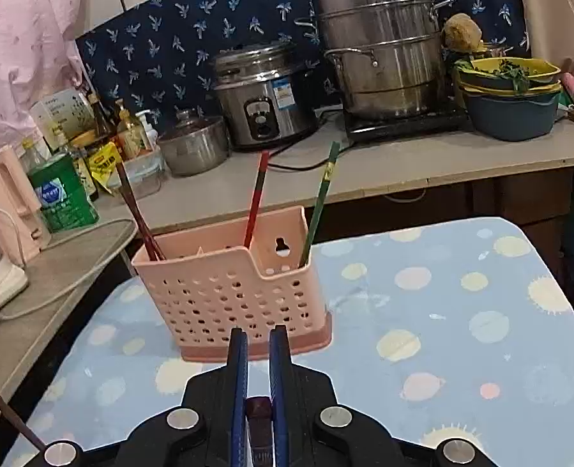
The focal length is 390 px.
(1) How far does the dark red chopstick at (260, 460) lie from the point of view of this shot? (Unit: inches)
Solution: The dark red chopstick at (260, 460) sits about 4.2in away.
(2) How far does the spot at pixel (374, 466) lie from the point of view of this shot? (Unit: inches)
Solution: The spot at pixel (374, 466) sits about 2.3in away.
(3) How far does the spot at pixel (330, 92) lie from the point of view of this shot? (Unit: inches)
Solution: The spot at pixel (330, 92) sits about 46.8in away.
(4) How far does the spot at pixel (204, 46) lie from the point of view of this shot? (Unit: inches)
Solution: The spot at pixel (204, 46) sits about 44.3in away.
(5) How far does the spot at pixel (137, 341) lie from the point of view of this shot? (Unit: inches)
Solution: The spot at pixel (137, 341) sits about 20.1in away.
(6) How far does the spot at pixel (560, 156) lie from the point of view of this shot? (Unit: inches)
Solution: The spot at pixel (560, 156) sits about 23.9in away.
